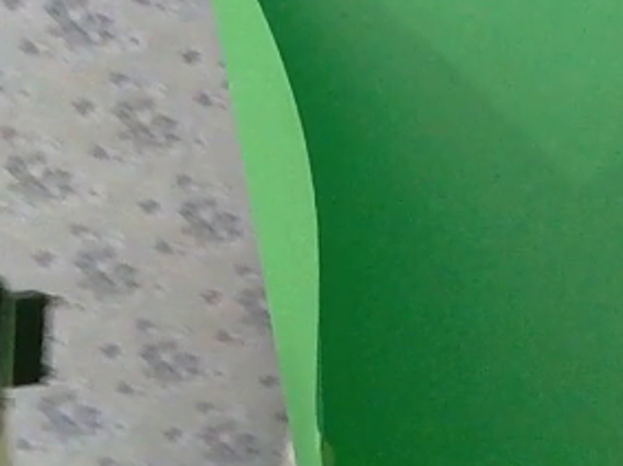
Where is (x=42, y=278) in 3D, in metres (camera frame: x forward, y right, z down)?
(0.632, -0.197, 0.033)

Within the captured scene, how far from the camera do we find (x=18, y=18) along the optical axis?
600 millimetres

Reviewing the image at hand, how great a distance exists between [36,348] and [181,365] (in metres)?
0.47

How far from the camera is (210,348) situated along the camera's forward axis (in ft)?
2.19

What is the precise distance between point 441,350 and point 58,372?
58.7cm

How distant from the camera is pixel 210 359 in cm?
66.9

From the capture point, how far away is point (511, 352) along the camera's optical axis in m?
0.10

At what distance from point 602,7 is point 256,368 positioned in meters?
0.61

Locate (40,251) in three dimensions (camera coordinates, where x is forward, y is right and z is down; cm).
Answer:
(62.8, -19.7, 1.4)

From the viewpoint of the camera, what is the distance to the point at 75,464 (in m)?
0.66

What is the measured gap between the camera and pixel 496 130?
0.10m

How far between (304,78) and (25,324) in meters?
0.13

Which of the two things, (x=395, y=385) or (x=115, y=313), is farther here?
(x=115, y=313)

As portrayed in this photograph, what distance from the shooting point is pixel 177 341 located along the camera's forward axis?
661 millimetres

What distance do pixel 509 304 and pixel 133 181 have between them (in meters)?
0.56

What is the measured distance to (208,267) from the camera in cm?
65.8

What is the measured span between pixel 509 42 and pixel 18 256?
22.86 inches

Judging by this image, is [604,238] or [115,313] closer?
[604,238]

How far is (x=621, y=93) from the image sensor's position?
0.09 metres

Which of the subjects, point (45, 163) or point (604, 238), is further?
point (45, 163)

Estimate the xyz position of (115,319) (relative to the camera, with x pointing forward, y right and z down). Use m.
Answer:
(0.648, -0.147, 0.065)
